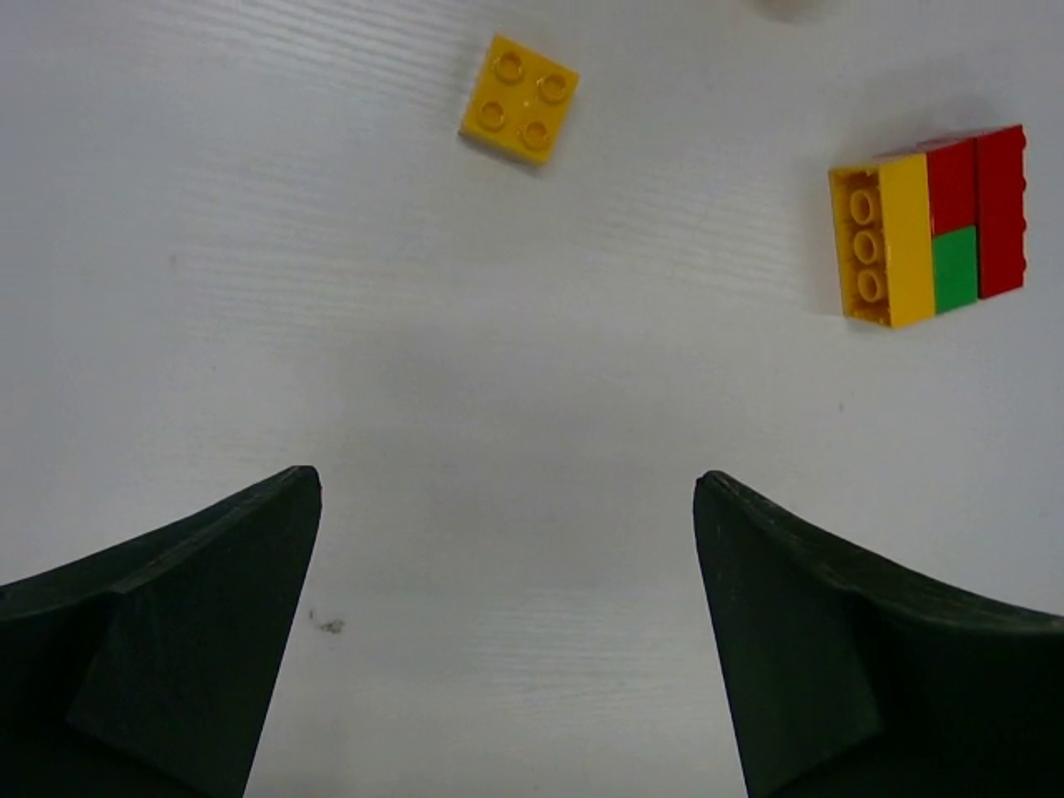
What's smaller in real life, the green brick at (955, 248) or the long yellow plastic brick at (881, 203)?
the green brick
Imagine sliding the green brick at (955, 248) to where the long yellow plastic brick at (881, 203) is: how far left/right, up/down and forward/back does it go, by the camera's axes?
3.4 cm to the left; 1.4 cm up; 1.0 cm back
